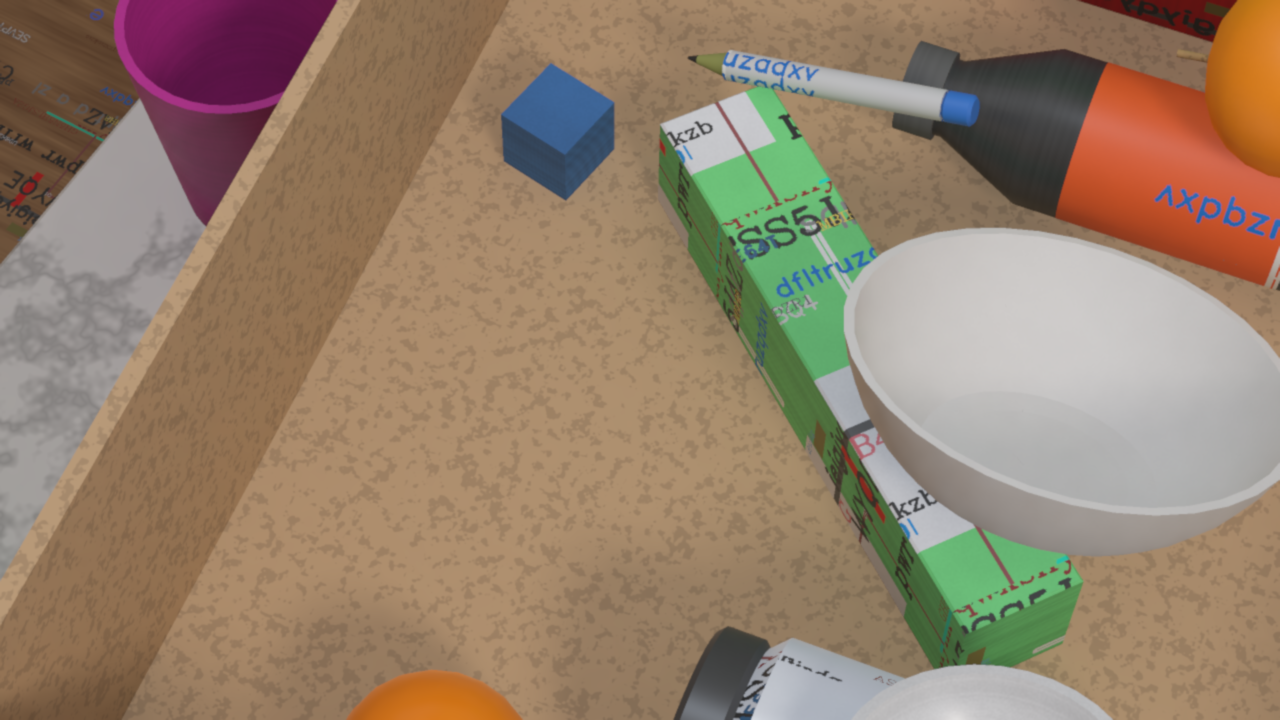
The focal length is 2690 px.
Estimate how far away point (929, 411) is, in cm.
78.6
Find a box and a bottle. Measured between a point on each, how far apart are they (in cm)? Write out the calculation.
Box: pixel (793, 336), depth: about 81.0 cm
Bottle: pixel (1108, 155), depth: about 84.2 cm
Gap across the image: about 11.6 cm
Depth gap = 84.2 - 81.0 = 3.2 cm
Straight-line distance = sqrt(gap across the image^2 + depth gap^2) = sqrt(11.6^2 + 3.2^2) = 12.0 cm
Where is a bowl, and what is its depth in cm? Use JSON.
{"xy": [1063, 389], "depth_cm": 80.4}
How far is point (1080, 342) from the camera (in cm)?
80.7
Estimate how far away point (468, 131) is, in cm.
90.1
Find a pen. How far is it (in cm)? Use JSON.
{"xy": [843, 86], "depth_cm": 83.9}
